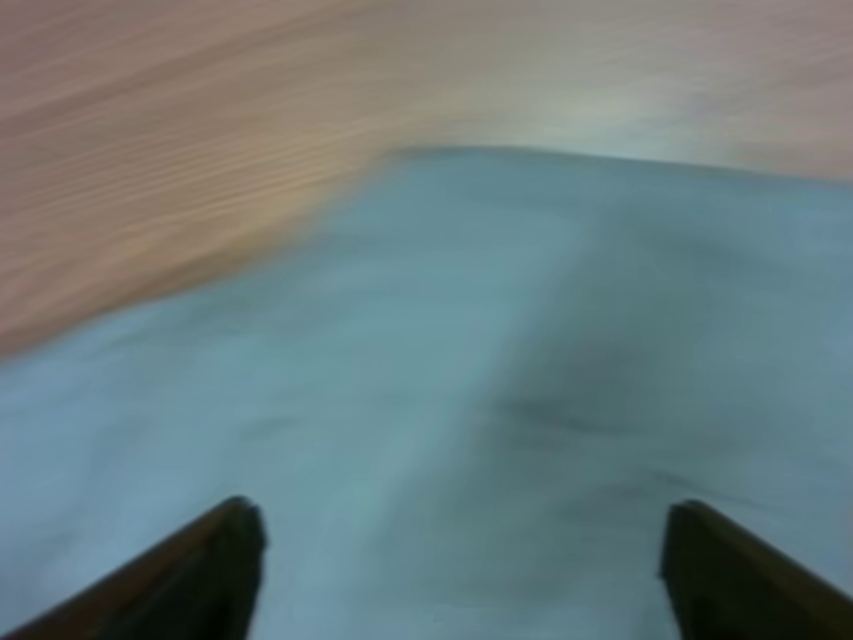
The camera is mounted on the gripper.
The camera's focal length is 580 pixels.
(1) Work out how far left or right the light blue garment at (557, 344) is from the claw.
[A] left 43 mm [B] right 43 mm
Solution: [B] right 43 mm
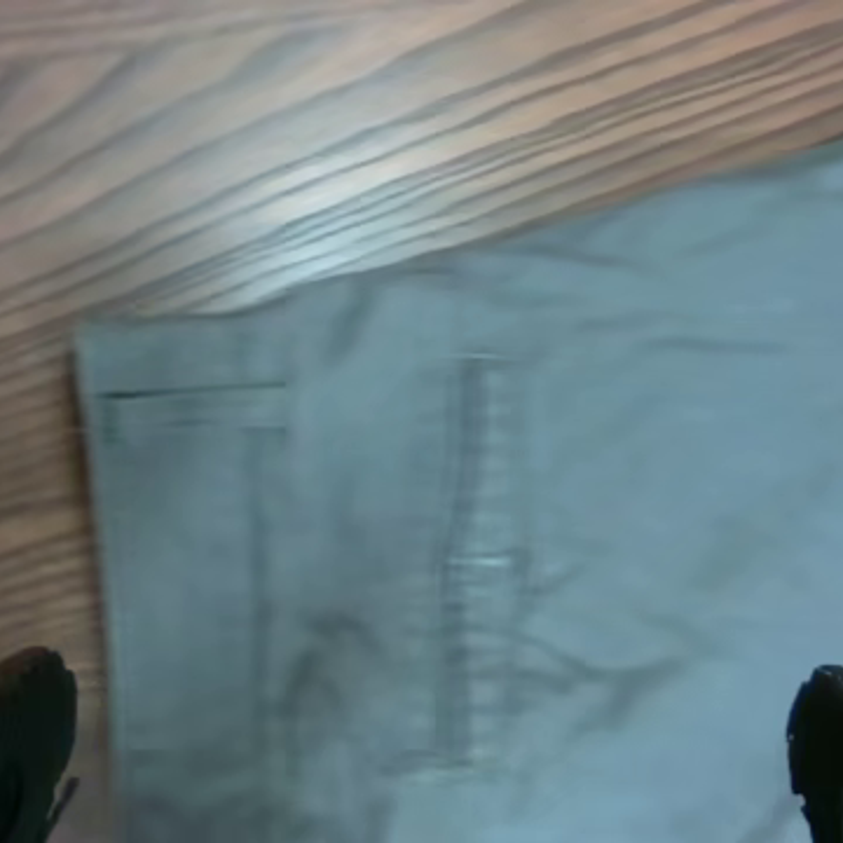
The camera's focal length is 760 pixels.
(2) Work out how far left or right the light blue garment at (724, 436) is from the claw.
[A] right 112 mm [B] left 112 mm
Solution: [A] right 112 mm
